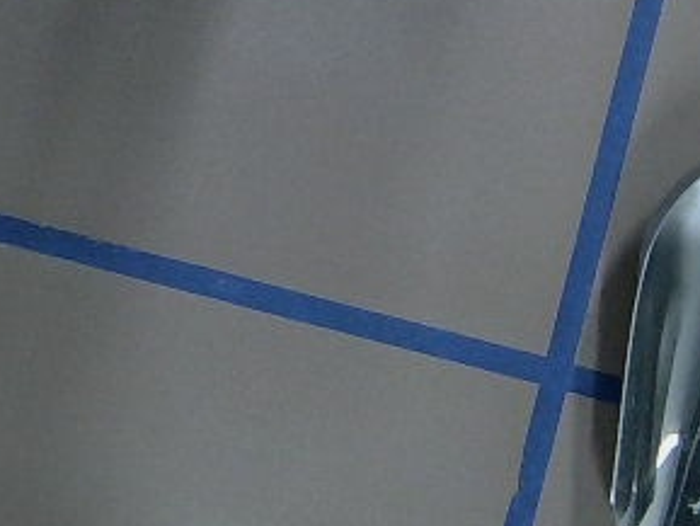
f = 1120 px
**Estimate the distance between the camera and the point at column 173, row 381.**
Its depth is about 387 millimetres.

**What distance separates the point at column 381, row 330 from the point at column 432, row 461?**
Somewhere around 49 millimetres.

**How far away does the point at column 371, row 502 sit from the point where this was shot?**
The point at column 371, row 502 sits about 399 millimetres away.

